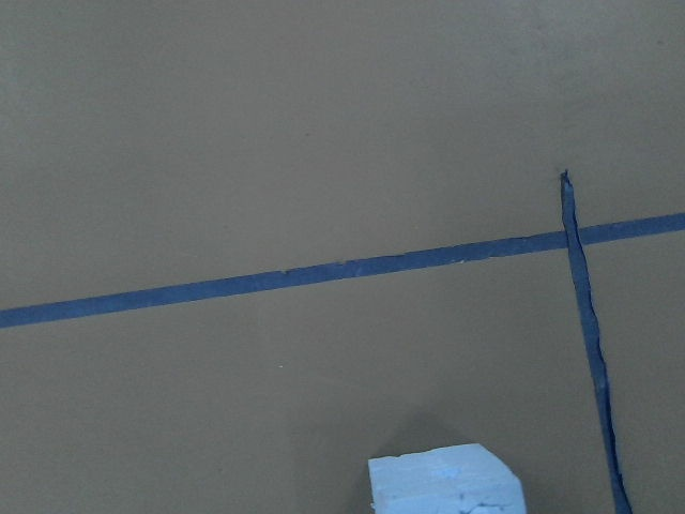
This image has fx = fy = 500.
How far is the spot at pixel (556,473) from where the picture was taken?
Approximately 276 millimetres.
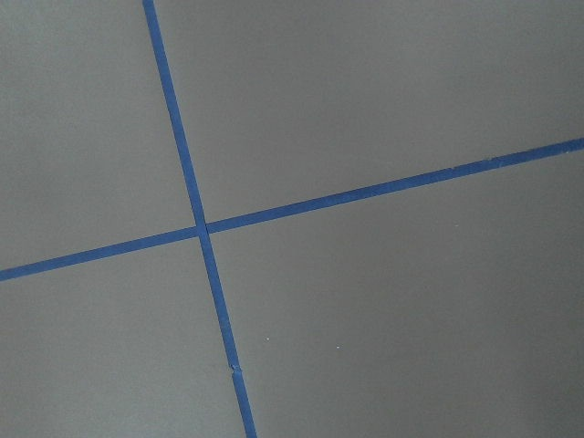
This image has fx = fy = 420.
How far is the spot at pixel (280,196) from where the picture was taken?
Approximately 396 millimetres.
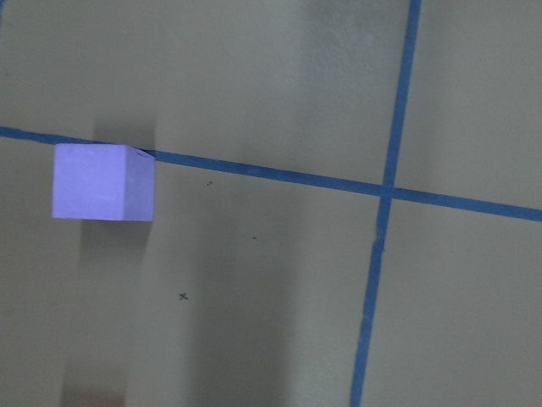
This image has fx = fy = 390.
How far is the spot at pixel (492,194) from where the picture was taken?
Approximately 339 millimetres.
